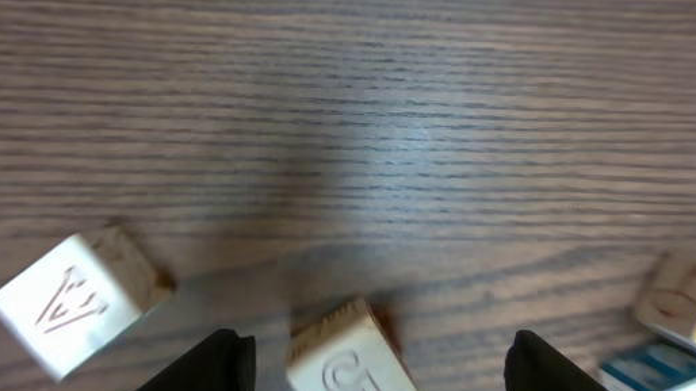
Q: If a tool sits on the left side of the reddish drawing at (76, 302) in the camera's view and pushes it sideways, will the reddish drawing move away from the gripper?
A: No.
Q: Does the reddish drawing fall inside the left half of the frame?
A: Yes.
